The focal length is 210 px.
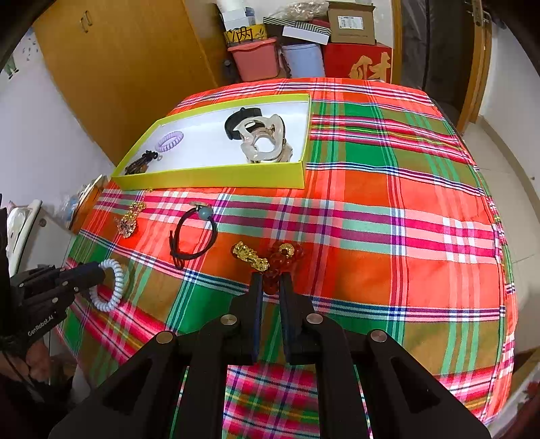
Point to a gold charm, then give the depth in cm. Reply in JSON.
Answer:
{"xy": [250, 258], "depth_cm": 15.7}

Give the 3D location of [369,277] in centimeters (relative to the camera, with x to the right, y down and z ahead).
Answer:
(7.4, 3.7, 13.7)

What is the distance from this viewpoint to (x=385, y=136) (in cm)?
21.2

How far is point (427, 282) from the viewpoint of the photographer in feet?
0.400

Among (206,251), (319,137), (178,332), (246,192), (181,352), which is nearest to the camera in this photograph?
(181,352)

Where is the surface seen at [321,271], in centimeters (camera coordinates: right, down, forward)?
(3.9, 3.3, 14.8)

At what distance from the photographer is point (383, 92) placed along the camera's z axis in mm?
279

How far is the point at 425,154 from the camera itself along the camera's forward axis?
0.609 ft

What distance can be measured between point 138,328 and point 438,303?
0.257 meters

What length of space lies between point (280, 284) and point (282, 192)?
107mm

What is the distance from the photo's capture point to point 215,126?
291 millimetres

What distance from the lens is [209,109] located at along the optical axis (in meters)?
0.287

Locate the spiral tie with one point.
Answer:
(116, 290)

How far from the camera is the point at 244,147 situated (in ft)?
0.608

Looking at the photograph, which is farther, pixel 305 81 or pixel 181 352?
pixel 305 81

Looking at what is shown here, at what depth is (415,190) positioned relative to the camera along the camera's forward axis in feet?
0.540

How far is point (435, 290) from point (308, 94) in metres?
0.267

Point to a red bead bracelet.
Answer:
(287,253)

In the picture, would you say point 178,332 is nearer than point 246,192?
Yes

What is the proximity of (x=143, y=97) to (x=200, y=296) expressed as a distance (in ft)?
2.976
